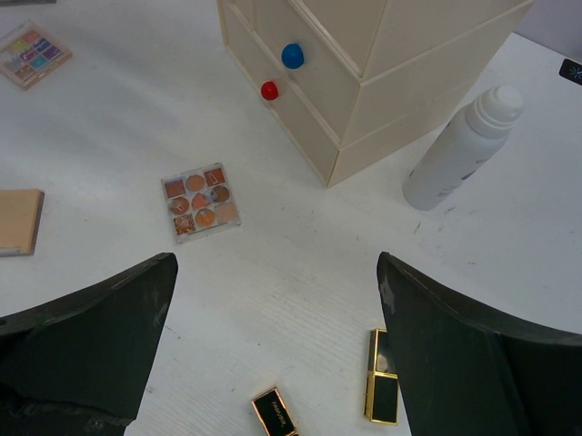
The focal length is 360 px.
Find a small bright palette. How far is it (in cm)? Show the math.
Position in the image: (203, 209)
Endpoints: (169, 211), (231, 192)
Apparent size = sqrt((231 - 169)**2 + (211 - 192)**2) = 65 px
Real size ~ 6.5 cm
Depth = focal length * real size / apparent size = 360 * 6.5 / 65 = 36.0 cm
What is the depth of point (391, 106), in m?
0.290
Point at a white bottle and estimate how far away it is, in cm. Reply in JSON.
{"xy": [477, 131], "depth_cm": 25.6}
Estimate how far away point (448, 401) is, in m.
0.086
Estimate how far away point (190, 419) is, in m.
0.300
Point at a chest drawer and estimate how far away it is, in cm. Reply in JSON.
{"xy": [324, 79], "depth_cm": 27.1}
